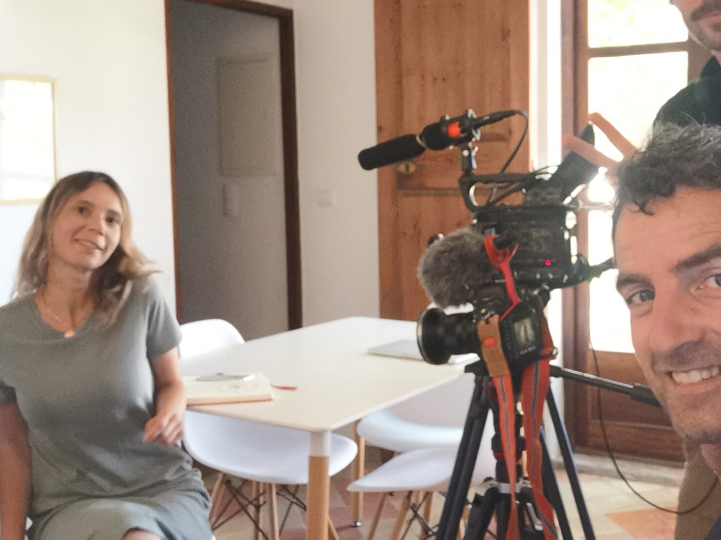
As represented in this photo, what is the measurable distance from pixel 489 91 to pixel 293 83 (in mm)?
1093

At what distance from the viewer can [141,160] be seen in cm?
363

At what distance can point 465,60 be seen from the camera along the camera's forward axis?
3773 millimetres

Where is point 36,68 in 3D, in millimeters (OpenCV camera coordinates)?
(-1175, -736, 3164)

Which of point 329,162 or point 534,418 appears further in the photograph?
point 329,162

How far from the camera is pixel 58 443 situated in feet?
6.75

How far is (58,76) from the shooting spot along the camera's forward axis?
3.25m

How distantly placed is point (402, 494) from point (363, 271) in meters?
1.16

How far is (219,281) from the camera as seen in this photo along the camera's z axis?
475 centimetres

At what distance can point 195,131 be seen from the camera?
187 inches

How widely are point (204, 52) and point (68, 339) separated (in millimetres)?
2862

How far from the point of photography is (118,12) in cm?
346

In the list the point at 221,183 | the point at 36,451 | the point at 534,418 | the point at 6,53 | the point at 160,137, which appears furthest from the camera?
the point at 221,183

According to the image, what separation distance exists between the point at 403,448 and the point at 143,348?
37.9 inches

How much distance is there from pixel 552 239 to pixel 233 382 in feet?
4.00

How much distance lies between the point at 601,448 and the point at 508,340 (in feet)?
9.90

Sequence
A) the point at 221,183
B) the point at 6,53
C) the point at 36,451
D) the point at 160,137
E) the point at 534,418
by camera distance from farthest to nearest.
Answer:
1. the point at 221,183
2. the point at 160,137
3. the point at 6,53
4. the point at 36,451
5. the point at 534,418

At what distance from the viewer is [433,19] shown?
12.5 feet

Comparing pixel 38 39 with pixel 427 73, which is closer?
pixel 38 39

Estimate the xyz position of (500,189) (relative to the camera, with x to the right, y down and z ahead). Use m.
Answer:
(0.23, -0.13, 1.37)

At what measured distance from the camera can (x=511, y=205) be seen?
4.17 ft

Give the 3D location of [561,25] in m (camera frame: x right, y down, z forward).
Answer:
(0.93, -1.13, 3.85)

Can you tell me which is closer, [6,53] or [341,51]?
[6,53]
